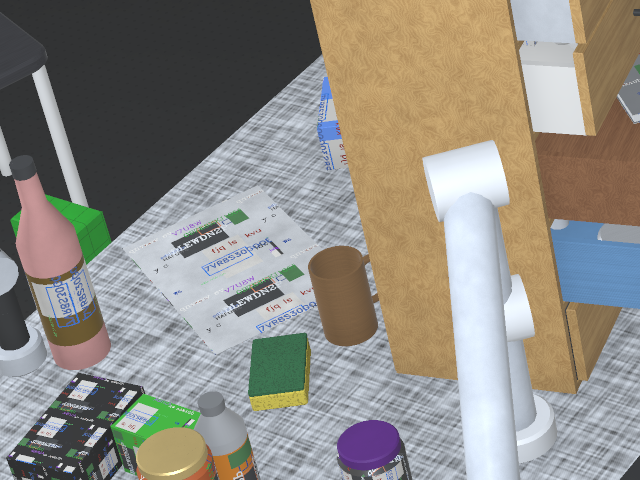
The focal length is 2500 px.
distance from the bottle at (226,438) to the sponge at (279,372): 0.2 meters
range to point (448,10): 2.7 meters
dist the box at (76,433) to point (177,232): 0.5 meters
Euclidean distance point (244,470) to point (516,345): 0.4 meters
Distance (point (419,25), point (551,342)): 0.4 meters
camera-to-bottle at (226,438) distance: 2.9 meters
